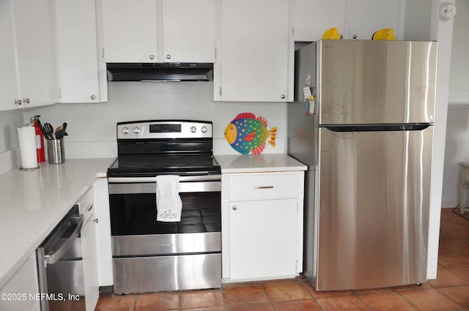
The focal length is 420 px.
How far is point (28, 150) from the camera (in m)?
2.729
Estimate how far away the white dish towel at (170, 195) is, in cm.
273.2
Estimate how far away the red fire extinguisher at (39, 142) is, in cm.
302.5
